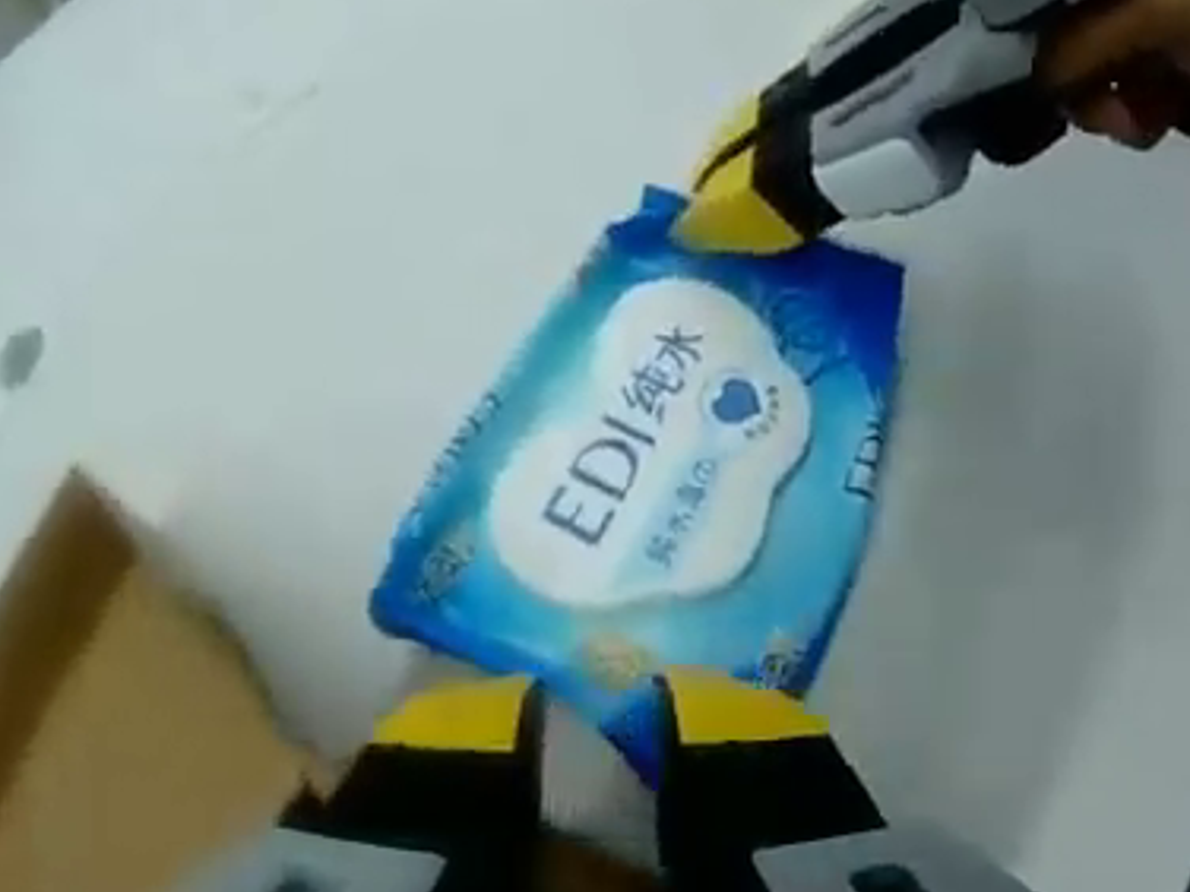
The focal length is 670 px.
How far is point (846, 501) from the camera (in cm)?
18.2
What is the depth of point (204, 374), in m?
0.252
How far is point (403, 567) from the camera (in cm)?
17.1
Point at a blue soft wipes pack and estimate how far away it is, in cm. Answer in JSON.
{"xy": [650, 504], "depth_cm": 18.1}
